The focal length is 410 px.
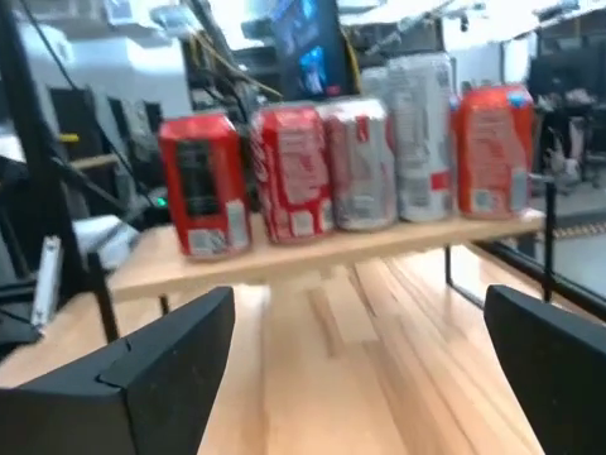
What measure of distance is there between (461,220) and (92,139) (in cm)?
365.6

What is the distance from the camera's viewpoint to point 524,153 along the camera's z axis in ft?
1.163

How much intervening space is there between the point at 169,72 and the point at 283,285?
4.422 meters

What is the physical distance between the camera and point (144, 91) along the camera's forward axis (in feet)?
14.532

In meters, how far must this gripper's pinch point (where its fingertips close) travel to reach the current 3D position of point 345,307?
0.465

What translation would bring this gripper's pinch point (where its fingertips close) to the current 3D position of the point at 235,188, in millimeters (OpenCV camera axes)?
(-74, -51, 241)

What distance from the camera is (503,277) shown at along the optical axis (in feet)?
1.909

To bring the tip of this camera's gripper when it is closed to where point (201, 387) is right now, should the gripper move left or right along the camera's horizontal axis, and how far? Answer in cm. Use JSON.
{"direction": "left", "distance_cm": 3.8}

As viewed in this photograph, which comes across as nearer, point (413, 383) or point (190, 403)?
point (190, 403)

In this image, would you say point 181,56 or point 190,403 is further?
point 181,56

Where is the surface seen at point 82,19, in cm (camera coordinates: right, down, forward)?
(-214.3, -202.6, 408.6)

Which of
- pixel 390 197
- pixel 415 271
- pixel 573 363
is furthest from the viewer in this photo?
pixel 415 271

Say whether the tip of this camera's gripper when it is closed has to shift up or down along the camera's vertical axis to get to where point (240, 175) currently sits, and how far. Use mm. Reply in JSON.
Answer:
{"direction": "up", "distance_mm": 64}

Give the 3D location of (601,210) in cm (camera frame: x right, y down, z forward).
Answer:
(266.9, -15.1, 346.3)

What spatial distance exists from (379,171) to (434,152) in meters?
0.055

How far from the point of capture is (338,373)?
0.419m

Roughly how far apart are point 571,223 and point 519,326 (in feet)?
12.573

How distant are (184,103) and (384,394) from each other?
468.9 cm

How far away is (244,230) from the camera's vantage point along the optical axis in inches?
14.20

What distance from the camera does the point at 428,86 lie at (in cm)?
35.5

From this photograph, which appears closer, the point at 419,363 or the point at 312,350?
the point at 419,363

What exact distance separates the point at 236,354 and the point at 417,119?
32.7 centimetres

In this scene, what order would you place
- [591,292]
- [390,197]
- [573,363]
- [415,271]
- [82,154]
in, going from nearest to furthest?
[573,363] < [390,197] < [591,292] < [415,271] < [82,154]

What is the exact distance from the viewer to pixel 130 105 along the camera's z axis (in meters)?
4.407

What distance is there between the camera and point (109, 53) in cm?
427.8

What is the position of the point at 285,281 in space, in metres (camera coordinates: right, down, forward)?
(-0.027, 0.090, 0.683)

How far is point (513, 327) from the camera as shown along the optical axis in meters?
0.091
